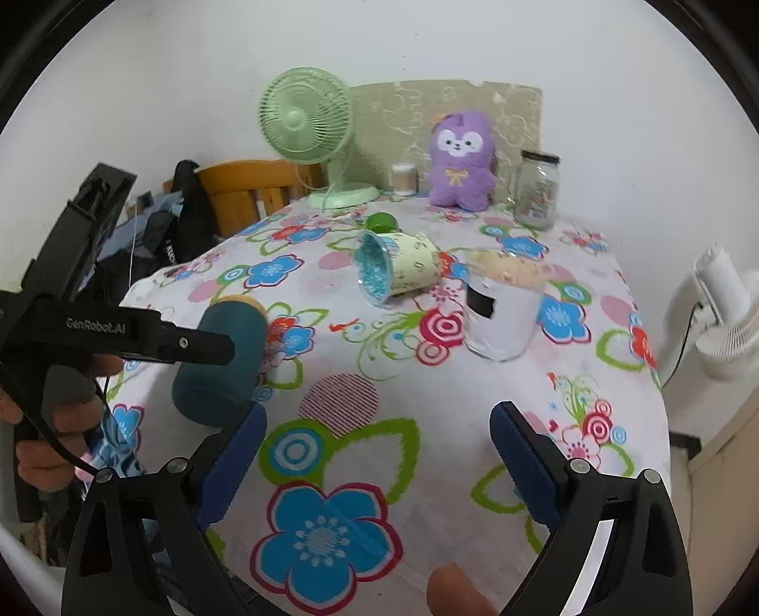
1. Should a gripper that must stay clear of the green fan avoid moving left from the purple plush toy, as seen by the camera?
Yes
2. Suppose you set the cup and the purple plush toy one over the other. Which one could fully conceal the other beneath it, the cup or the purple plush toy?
The purple plush toy
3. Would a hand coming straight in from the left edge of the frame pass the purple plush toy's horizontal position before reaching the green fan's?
No
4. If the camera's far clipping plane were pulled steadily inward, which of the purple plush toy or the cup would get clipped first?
The purple plush toy
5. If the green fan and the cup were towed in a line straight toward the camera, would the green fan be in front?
No
